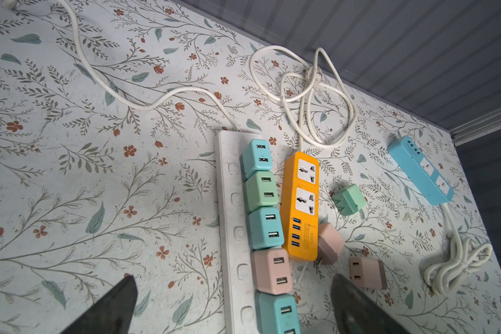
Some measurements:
Query: After a 10 cm push forward along its pointing axis, is the end effector still shy of the teal plug seen at (350, 201)? Answer yes or no.
Result: yes
Query: How big is the sideways gap from the hand to the teal plug seen at (350, 201), and which way? No need to be exact. Reply in plain English.
Result: The left/right displacement of the teal plug seen at (350, 201) relative to the tool tip is 20 cm right.
